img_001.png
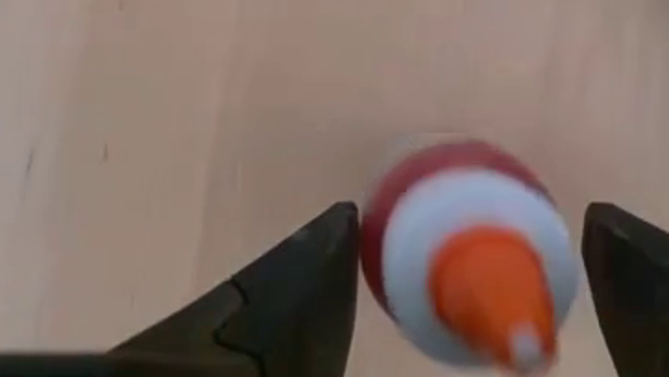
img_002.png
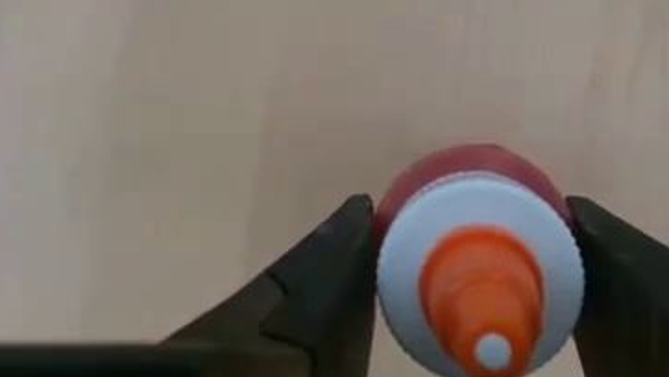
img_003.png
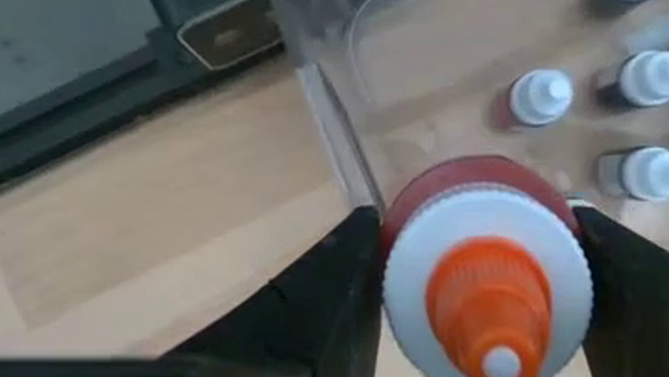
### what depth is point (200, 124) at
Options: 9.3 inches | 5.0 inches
9.3 inches

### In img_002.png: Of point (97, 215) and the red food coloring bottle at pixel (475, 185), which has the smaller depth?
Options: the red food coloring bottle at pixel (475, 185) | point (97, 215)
the red food coloring bottle at pixel (475, 185)

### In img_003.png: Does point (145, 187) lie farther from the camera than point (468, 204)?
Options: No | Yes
Yes

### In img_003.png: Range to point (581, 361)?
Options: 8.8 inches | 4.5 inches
8.8 inches

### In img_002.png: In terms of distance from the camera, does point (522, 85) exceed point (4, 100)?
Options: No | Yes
No

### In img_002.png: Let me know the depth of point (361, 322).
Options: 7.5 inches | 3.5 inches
3.5 inches

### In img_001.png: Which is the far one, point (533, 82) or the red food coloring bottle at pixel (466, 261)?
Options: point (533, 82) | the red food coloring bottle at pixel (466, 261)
point (533, 82)

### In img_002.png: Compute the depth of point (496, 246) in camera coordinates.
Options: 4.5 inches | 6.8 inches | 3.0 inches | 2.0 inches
3.0 inches

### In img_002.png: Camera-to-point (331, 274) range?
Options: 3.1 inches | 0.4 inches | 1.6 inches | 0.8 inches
3.1 inches

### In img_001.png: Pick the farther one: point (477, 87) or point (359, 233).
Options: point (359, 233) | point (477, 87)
point (477, 87)

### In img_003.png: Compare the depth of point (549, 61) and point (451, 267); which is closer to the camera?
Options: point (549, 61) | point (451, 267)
point (451, 267)

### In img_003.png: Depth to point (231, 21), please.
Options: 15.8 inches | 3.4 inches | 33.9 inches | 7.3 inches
7.3 inches

